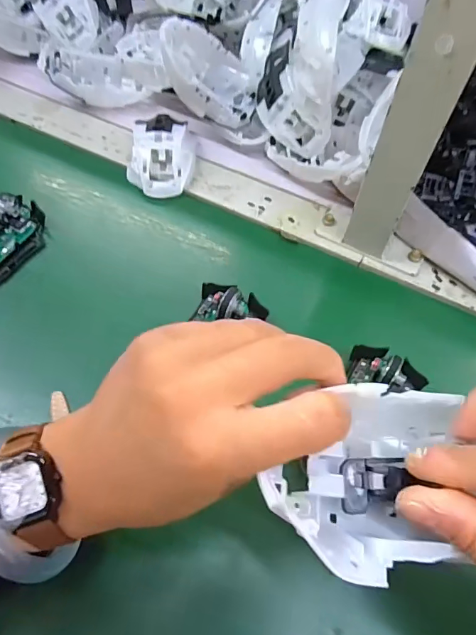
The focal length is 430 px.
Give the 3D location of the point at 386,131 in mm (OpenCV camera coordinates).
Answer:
(101, -127, 290)

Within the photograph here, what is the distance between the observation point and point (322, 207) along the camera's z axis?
1.349 feet

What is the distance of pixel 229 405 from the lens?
0.138 meters

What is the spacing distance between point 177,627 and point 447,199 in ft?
1.328

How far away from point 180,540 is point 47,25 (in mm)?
547

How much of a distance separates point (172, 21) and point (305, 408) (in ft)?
1.336

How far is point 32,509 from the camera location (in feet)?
0.531

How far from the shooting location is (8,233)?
360 millimetres

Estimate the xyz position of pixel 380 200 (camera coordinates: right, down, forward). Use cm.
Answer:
(11.1, -9.1, 33.1)

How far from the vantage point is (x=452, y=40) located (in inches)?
9.24

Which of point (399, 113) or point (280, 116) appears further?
point (280, 116)

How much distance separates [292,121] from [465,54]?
192 millimetres

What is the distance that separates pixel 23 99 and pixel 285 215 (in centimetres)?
33.4

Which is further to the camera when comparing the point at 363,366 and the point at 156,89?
the point at 156,89

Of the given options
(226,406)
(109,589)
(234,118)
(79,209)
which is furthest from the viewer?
(234,118)

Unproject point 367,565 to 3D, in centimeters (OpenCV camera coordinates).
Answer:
(4.4, 8.4, 14.3)

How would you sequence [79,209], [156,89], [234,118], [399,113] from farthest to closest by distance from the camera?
[156,89] → [234,118] → [79,209] → [399,113]

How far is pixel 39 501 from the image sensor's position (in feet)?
0.535

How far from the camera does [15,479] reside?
0.537 ft

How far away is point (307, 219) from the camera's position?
400 millimetres

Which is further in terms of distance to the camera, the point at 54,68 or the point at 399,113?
the point at 54,68

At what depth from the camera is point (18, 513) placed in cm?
16.1

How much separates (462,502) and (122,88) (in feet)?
1.670
